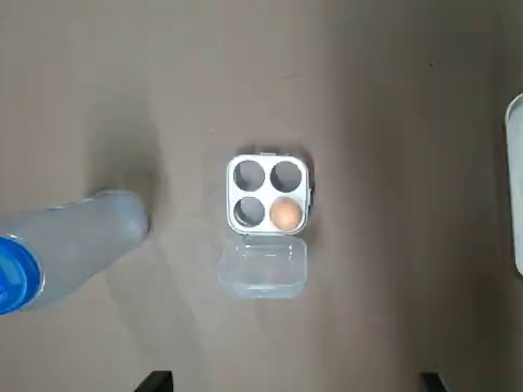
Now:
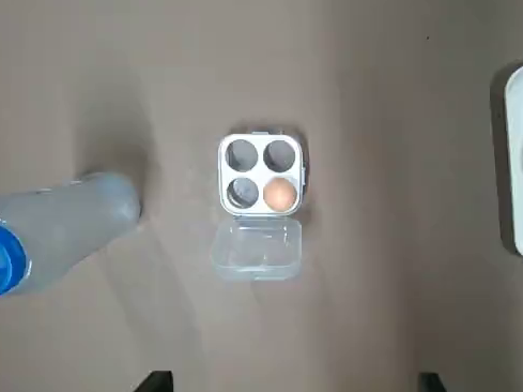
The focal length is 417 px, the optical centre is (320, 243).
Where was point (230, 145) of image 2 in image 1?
[238, 165]
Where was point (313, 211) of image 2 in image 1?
[319, 230]
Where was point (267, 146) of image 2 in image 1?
[274, 166]
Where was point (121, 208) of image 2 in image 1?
[130, 225]
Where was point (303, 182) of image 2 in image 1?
[308, 202]
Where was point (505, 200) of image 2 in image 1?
[506, 222]
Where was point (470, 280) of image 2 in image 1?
[471, 299]
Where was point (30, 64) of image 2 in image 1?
[47, 85]
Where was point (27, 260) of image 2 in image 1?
[41, 277]
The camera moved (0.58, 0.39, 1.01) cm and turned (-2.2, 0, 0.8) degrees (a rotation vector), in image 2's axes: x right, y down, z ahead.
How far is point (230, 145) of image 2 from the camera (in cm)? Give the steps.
In image 1: (238, 165)
Lens distortion: small
With the camera's turn undone = (238, 165) rotated by (2.2, 0, -0.8) degrees = (236, 149)
Shift in x = 236 − 230 = 6 px, too small to triangulate
Estimated depth ≈ 51.3 cm
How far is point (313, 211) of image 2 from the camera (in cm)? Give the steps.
In image 1: (319, 230)
Lens distortion: small
With the camera's turn undone = (319, 230) rotated by (2.2, 0, -0.8) degrees = (319, 214)
Shift in x = 319 − 313 = 6 px, too small to triangulate
Estimated depth ≈ 56.9 cm
